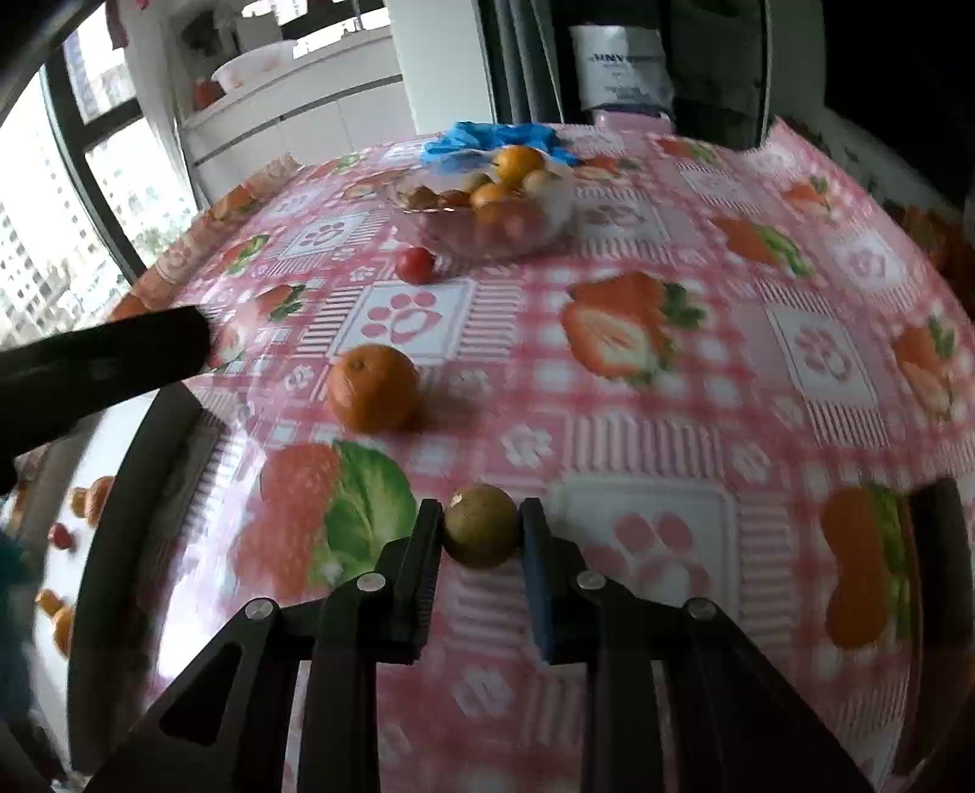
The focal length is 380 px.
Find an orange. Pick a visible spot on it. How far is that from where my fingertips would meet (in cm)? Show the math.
Where the fingertips would meet: pixel (481, 520), depth ≈ 12.9 cm
Orange: pixel (373, 383), depth ≈ 14.1 cm
Ahead = object depth - fingertip depth = 14.1 - 12.9 = 1.2 cm
Right of the fingertips ≈ -4.1 cm
Down from the fingertips ≈ -4.9 cm
Straight-line distance = √(ahead² + right² + down²) = √(1.2² + (-4.1)² + (-4.9)²) = 6.5 cm
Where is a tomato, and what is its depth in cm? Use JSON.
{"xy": [414, 265], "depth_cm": 20.9}
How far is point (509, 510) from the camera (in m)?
0.11
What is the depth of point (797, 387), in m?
0.14
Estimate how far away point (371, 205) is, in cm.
31.9
